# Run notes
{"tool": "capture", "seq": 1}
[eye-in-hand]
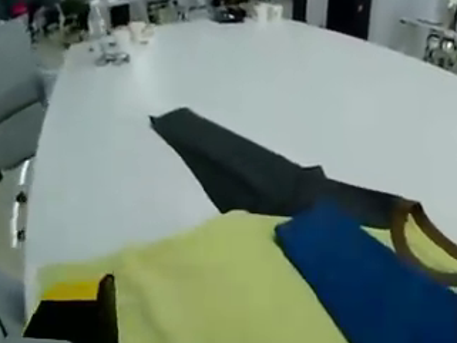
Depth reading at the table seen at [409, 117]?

52.6 centimetres, roughly.

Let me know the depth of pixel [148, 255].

The camera is 30.9 centimetres from pixel [148, 255].

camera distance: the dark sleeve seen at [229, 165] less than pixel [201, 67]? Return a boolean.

true

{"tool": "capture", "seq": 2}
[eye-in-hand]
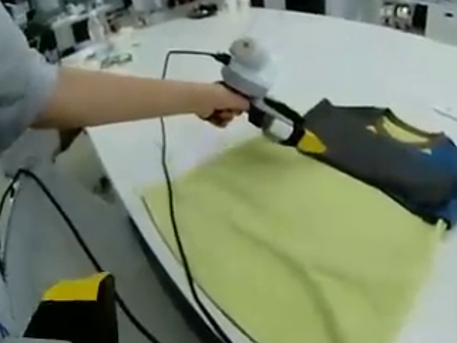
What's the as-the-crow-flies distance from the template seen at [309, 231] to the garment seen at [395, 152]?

It comes to 20.3 centimetres.

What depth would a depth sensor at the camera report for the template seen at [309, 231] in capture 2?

I'd say 34.1 centimetres.

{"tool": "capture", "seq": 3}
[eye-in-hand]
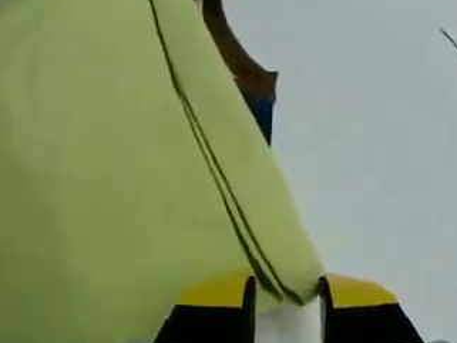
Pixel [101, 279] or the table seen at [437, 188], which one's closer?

Looks like pixel [101, 279].

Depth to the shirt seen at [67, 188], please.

12.9 centimetres, roughly.

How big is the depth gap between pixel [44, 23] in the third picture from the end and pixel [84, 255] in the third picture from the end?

Roughly 451.0 centimetres farther from the camera.

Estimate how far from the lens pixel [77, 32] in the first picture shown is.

Estimated at 492.7 centimetres.

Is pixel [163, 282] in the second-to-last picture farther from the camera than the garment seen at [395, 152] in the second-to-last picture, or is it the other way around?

The garment seen at [395, 152] in the second-to-last picture is more distant.

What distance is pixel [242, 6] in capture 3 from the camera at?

Somewhere near 23.8 centimetres.

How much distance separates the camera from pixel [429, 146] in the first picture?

Roughly 43.8 centimetres from the viewpoint.

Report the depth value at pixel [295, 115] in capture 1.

The camera is 55.0 centimetres from pixel [295, 115] in capture 1.

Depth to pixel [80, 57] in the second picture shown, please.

Depth: 130.9 centimetres.

